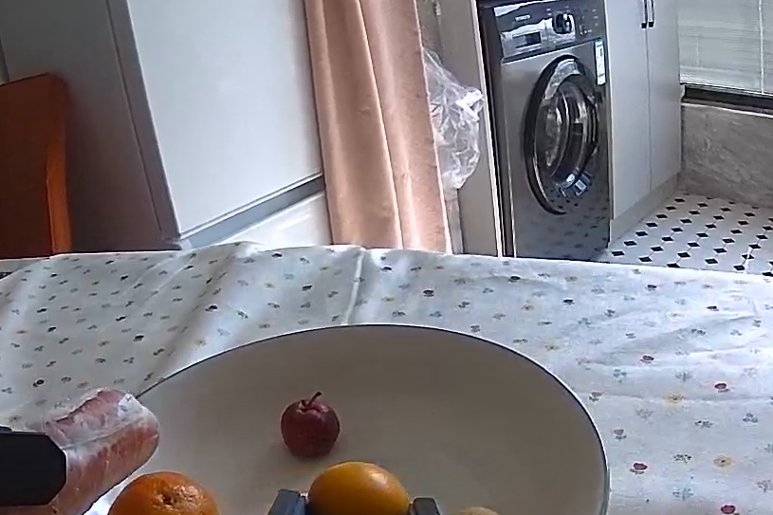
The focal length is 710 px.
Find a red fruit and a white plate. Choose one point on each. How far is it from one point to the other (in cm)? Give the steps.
Red fruit: pixel (311, 427), depth: about 30.9 cm
White plate: pixel (464, 418), depth: about 30.3 cm
Offset in the image plane: about 6.6 cm
Depth offset = 30.9 - 30.3 = 0.6 cm
Distance = sqrt(offset in the image plane^2 + depth offset^2) = sqrt(6.6^2 + 0.6^2) = 6.6 cm
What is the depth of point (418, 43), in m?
1.267
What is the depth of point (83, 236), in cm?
127.3
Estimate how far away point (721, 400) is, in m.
0.308
